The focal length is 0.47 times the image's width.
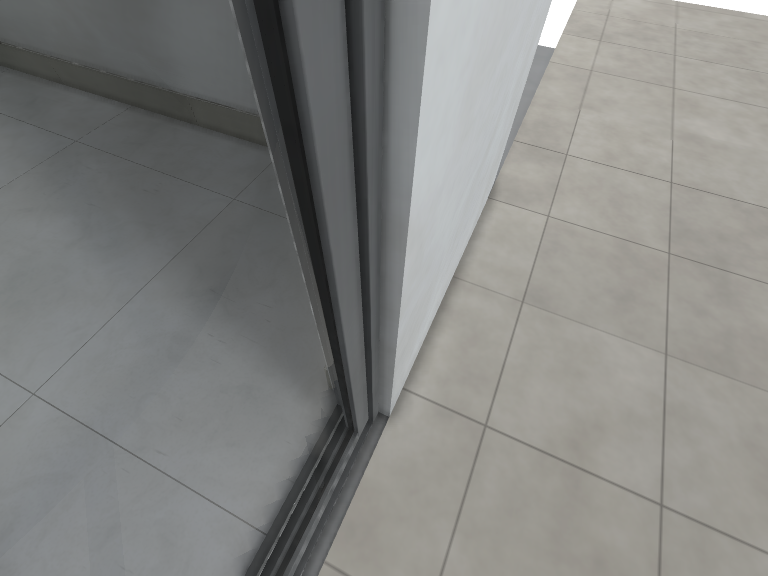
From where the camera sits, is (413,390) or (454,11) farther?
(413,390)

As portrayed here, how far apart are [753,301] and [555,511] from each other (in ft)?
3.05

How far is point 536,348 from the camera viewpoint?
103.8 centimetres

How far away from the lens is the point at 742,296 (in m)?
1.15

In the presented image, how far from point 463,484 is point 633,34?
273.2 cm

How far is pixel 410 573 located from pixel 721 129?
214.1 cm

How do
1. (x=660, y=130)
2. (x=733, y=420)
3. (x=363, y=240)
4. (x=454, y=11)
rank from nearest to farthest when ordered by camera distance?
(x=454, y=11)
(x=363, y=240)
(x=733, y=420)
(x=660, y=130)

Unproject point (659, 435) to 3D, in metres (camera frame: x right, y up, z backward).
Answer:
(0.667, -0.357, -0.910)

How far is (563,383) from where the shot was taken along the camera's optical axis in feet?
3.22

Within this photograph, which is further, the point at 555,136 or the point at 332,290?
the point at 555,136

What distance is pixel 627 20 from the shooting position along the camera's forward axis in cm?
235.7

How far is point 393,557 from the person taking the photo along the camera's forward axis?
763 millimetres

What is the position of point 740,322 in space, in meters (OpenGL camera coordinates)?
(1.041, -0.101, -1.098)

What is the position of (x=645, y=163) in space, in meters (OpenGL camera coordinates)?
(1.060, 0.505, -1.523)

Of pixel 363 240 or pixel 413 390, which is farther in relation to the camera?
pixel 413 390

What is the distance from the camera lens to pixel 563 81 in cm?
189.8

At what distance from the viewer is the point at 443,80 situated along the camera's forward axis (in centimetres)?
31.2

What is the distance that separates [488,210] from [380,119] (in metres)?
1.13

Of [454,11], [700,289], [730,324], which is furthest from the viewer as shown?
[700,289]

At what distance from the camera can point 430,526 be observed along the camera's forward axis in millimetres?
795

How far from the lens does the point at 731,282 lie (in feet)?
3.88

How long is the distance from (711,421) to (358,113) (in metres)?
1.15

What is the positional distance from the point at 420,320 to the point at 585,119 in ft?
4.88
